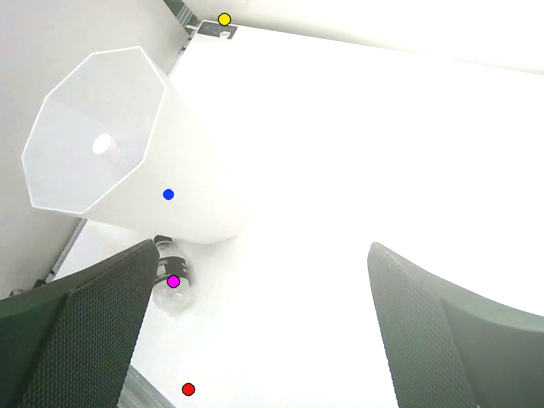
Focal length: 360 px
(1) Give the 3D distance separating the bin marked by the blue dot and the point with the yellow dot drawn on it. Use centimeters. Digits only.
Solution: 56.5
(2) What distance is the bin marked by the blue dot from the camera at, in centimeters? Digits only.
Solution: 41.6
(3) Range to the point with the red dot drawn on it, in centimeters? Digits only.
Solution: 56.7
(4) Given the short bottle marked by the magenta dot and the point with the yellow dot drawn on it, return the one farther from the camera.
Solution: point with the yellow dot drawn on it
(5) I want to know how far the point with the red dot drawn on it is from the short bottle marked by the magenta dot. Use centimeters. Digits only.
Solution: 17.5
